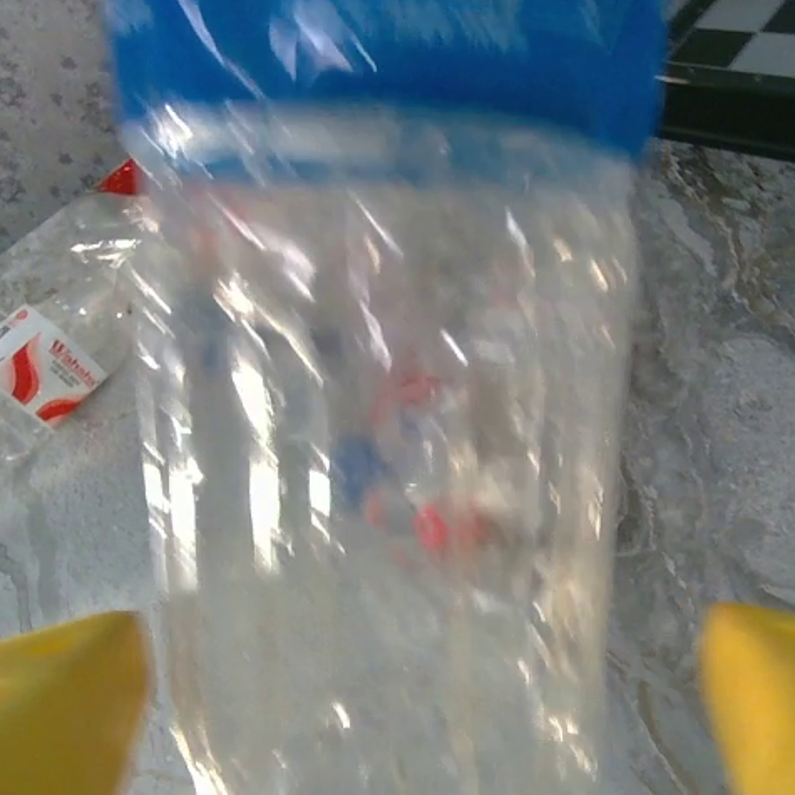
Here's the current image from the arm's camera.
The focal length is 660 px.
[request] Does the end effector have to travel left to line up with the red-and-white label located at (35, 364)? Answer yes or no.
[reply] Yes
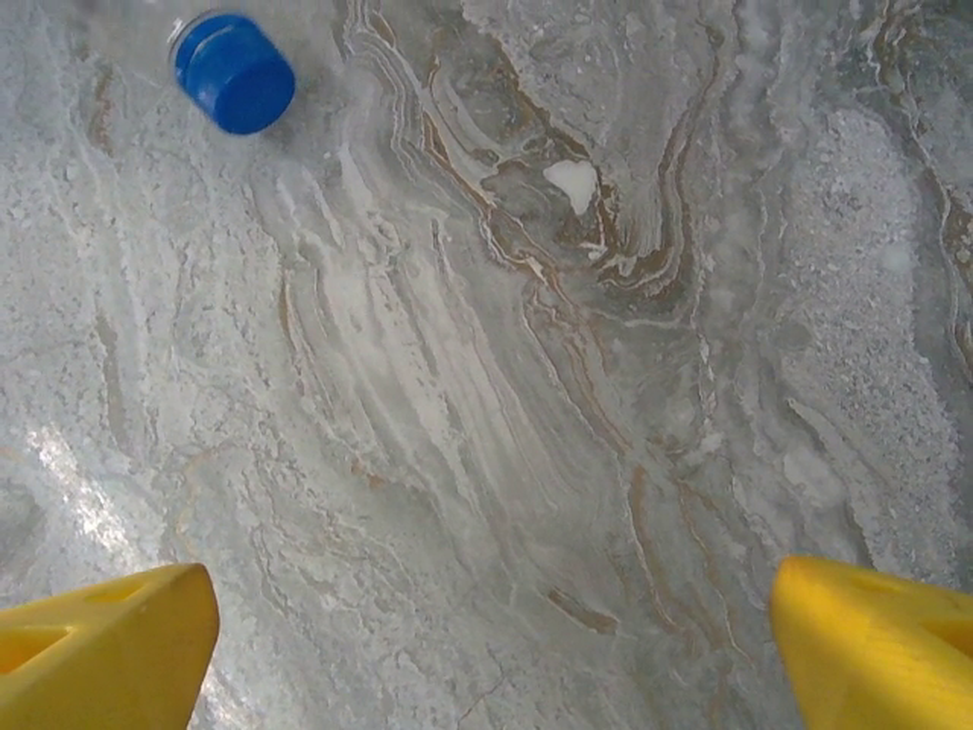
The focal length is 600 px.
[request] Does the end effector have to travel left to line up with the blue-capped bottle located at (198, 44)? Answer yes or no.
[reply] Yes
